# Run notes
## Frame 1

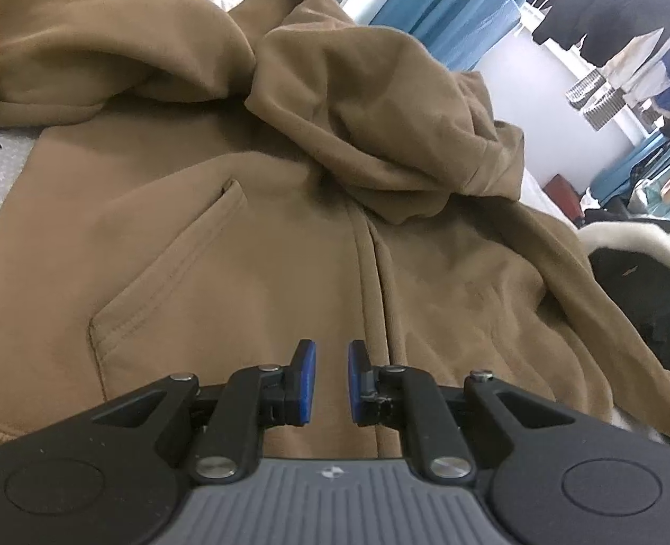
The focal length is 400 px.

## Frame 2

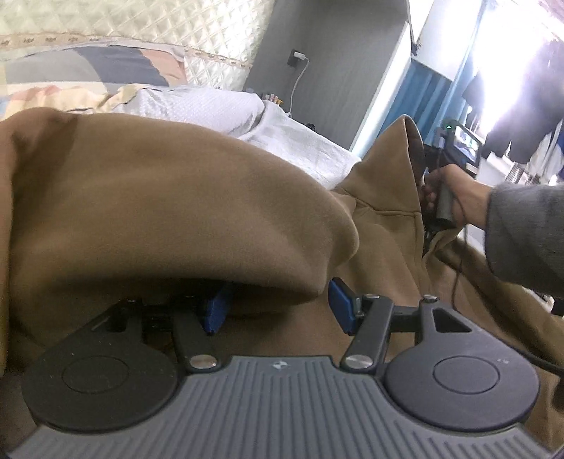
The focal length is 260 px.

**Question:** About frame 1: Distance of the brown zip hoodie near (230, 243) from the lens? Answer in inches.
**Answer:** The depth is 10.0 inches.

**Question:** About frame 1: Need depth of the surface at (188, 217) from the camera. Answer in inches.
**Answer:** The surface at (188, 217) sits about 9.1 inches away.

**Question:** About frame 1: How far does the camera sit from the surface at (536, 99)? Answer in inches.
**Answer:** It's about 80.0 inches away.

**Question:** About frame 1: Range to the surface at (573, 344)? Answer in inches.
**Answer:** Looks like 14.9 inches.

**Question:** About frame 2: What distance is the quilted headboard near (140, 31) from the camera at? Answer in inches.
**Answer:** About 19.7 inches from the camera.

